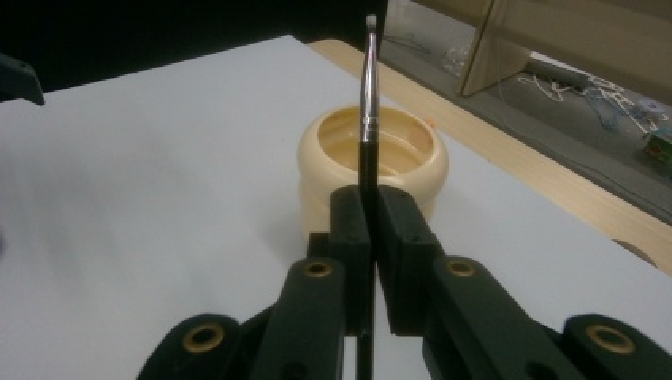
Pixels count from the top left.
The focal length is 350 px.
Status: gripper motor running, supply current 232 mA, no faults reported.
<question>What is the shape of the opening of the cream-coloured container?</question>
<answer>Round</answer>
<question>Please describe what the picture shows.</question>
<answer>A dark robotic gripper holds a slim brush upright in front of a cream-coloured pot on a pale tabletop, with cables lying on the floor in the background.</answer>
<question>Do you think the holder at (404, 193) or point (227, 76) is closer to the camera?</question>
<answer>The holder at (404, 193)</answer>
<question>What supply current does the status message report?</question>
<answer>232 mA</answer>
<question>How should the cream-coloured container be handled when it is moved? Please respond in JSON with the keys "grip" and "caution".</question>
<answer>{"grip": "Hold it gently but securely around its rounded sides.", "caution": "Keep it upright and set it down softly, as it may be breakable."}</answer>
